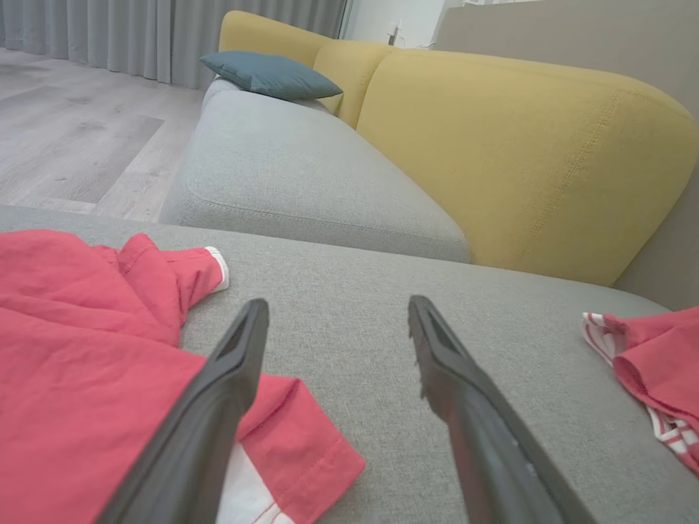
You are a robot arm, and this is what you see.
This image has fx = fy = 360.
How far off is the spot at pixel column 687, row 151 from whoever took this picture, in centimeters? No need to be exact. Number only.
62
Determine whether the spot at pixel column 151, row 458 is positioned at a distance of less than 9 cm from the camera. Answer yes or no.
yes
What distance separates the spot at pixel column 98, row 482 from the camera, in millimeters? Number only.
120
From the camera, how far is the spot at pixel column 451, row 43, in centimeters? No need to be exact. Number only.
155
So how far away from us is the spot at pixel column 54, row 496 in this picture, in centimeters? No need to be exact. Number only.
11
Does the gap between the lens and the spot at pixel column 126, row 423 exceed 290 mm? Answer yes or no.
no
